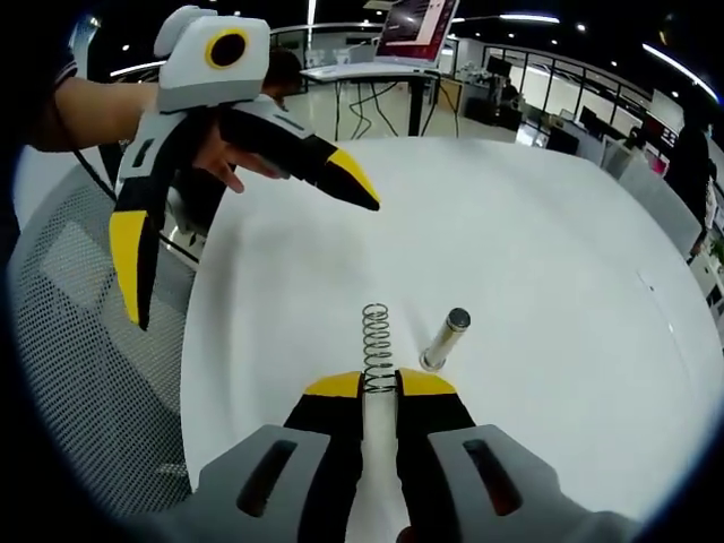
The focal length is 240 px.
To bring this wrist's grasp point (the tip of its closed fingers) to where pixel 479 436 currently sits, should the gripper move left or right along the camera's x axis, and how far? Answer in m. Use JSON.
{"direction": "right", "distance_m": 0.026}

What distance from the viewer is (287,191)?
0.289 meters

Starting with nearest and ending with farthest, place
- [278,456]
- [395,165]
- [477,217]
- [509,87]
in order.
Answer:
1. [278,456]
2. [477,217]
3. [395,165]
4. [509,87]

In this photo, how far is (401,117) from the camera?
3.021 m

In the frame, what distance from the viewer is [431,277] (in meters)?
0.196

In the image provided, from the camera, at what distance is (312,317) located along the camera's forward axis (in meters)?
0.169

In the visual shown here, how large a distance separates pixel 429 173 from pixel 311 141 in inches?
9.04

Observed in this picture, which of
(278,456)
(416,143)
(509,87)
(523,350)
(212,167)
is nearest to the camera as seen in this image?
(278,456)

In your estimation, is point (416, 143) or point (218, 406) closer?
point (218, 406)

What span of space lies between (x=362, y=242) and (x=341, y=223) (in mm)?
37

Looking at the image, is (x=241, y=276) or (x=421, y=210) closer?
(x=241, y=276)

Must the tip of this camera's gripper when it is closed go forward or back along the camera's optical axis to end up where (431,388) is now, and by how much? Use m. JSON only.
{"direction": "back", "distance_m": 0.039}

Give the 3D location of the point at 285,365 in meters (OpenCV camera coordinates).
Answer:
(-0.057, 0.065, 0.143)

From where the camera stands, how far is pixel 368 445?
11.1cm

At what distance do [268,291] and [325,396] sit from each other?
4.88 inches

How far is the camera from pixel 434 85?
3698mm

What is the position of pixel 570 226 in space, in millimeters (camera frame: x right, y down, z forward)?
(296, -62, 263)

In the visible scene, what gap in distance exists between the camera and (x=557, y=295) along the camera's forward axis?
0.595 ft

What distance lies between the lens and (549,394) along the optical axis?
12.2cm

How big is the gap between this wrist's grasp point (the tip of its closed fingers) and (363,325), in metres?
0.047

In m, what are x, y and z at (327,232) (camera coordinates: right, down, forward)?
(-0.044, -0.035, 0.232)

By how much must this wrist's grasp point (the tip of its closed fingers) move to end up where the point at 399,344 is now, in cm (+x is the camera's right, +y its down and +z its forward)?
(1.5, -1.0, 3.1)

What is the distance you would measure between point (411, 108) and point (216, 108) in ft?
2.219

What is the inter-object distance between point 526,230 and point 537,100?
19.420ft

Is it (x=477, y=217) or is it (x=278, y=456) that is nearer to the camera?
(x=278, y=456)

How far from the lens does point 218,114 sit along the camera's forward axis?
120mm

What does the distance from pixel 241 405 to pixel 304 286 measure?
105 millimetres
